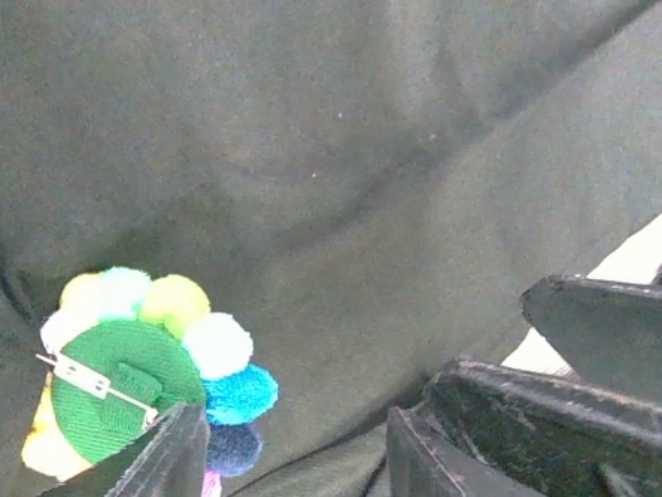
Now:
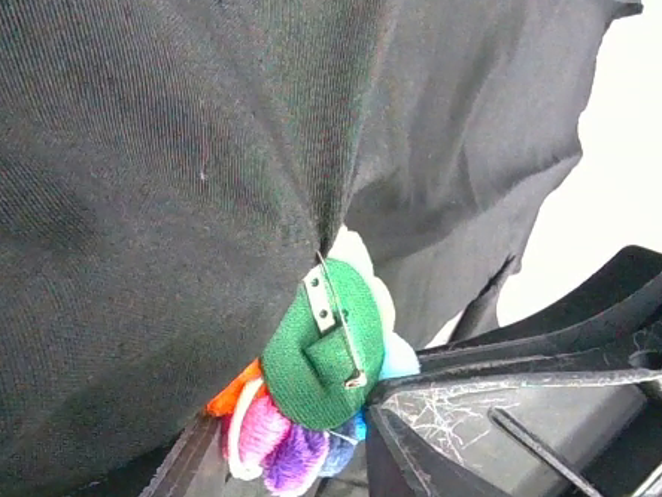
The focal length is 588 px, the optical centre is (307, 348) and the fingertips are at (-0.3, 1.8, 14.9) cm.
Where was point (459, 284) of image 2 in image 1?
[631, 177]
